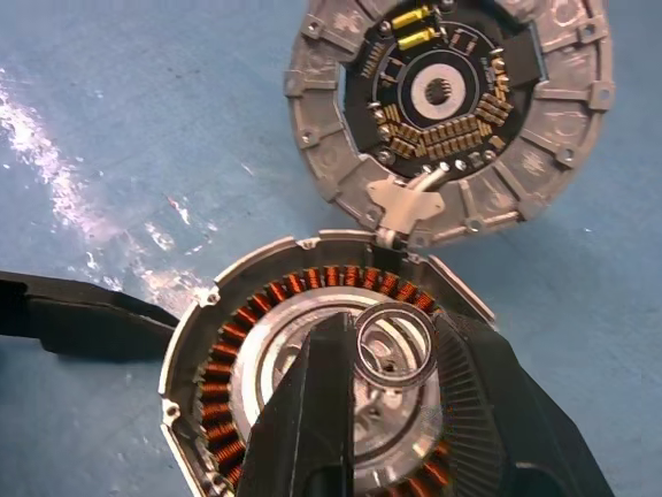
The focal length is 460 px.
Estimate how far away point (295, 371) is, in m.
0.08
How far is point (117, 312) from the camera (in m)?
0.14
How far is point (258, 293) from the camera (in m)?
0.14
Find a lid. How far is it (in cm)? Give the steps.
Location: (447, 115)
Edges: (292, 123), (600, 123)
Size in the image = 600 - 292 = 308 px
True size ≈ 9.0 cm
Depth = focal length · true size / size in the image = 460 · 9.0 / 308 = 13.4 cm
